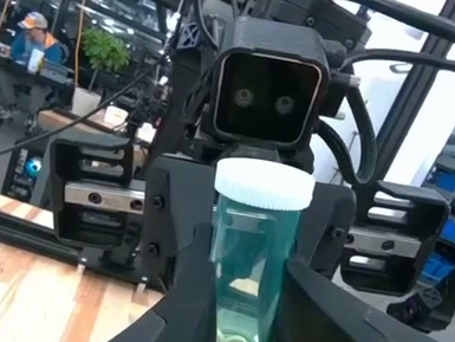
Input: From this vantage point, how far off is the plant, in inches? Reply in plain English.
Output: About 78.6 in.
Input: Check the length of the white cap at (264, 184). I need it in inches. Reply in plain English.
Output: That's around 1.0 in.
Input: How far is it from the plant at (106, 52) over to the white cap at (264, 184), in inches? Reply in plain English.
Output: Around 84.5 in, point to point.
Input: Tell me the distance between the camera and the white cap at (264, 184). I need it in inches. Reply in plain English.
Output: Roughly 3.7 in from the viewpoint.
